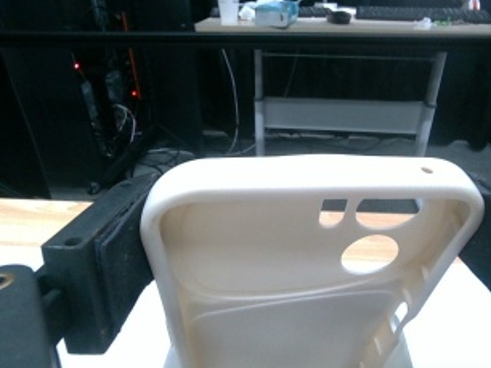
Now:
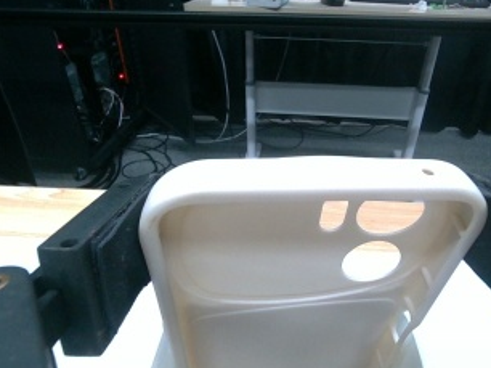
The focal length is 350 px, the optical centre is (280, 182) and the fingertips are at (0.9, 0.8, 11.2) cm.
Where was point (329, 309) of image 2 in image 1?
[327, 301]
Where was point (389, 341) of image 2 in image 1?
[387, 330]
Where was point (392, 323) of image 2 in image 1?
[389, 314]
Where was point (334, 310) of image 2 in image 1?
[332, 303]
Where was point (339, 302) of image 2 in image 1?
[337, 295]
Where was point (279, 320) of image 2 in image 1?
[279, 314]
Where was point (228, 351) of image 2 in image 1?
[229, 348]
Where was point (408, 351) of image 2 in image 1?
[399, 348]
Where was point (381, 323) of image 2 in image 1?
[378, 314]
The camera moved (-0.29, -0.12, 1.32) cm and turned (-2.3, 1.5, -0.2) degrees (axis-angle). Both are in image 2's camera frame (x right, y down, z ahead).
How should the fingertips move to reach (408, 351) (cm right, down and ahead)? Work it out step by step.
Same point in image 1: (399, 348)
Lens distortion: small
With the camera's turn undone = (399, 348) rotated by (2.3, -1.5, 0.2) degrees = (386, 330)
Disparity in x = 386 - 408 = -22 px
Pixels from centre = 386 - 280 = 106 px
Depth = (focal length * move right - pixels from centre * move ahead) / disparity = (350 * (-0.29) - 106 * 1.32) / (-22) = (-101.5 - 139.92) / (-22) = -241.42 / (-22) = 11.0 cm
Right of the camera = (x - centre x) * depth / focal length = (408 - 280) * 11.0 / 350 = 4.0 cm
Down from the camera = (y - centre y) * depth / focal length = (351 - 182) * 11.0 / 350 = 5.3 cm
From the fingertips = (right, down, depth) - fingertips = (4.0, 5.3, 11.0) - (0.9, 0.8, 11.2) = (3.1, 4.5, -0.2) cm
Between the fingers? no
